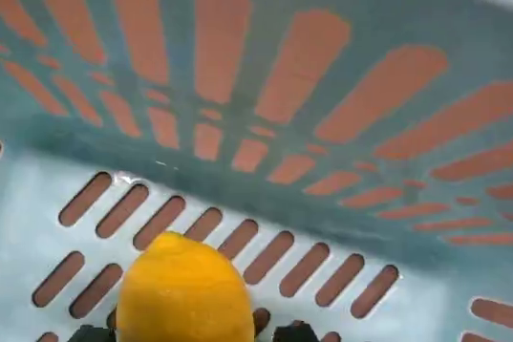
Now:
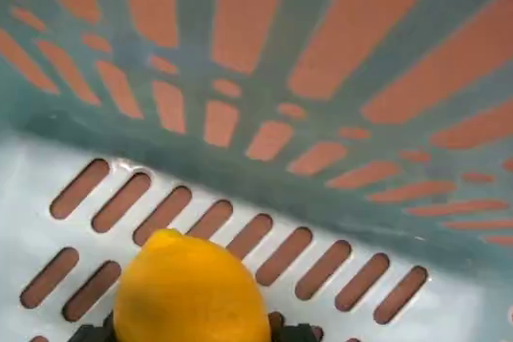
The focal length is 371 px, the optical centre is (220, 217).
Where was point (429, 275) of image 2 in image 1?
[400, 273]
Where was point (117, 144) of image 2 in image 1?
[120, 160]
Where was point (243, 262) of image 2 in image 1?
[232, 263]
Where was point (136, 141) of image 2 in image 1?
[135, 156]
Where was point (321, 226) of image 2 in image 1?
[302, 230]
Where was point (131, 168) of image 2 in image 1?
[131, 180]
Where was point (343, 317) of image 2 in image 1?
[323, 312]
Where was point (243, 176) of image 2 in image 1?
[231, 186]
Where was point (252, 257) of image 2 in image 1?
[240, 258]
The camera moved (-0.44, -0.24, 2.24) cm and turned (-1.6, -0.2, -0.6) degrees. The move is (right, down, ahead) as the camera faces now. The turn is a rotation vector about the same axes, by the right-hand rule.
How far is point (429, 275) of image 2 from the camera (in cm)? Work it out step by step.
Same point in image 1: (400, 273)
Lens distortion: small
With the camera's turn undone = (400, 273) rotated by (1.6, 0.2, 0.6) degrees = (400, 264)
Shift in x = 400 - 429 = -29 px
Pixels from centre = 400 - 220 = 180 px
Depth = (focal length * move right - pixels from centre * move ahead) / shift = (371 * (-0.44) - 180 * 2.24) / (-29) = (-163.24 - 403.2) / (-29) = -566.44 / (-29) = 19.5 cm
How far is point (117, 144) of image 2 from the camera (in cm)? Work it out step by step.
Same point in image 1: (120, 160)
Lens distortion: small
With the camera's turn undone = (120, 160) rotated by (1.6, 0.2, 0.6) degrees = (122, 148)
Shift in x = 122 - 117 = 5 px, too small to triangulate
Depth by eye ≈ 18.5 cm
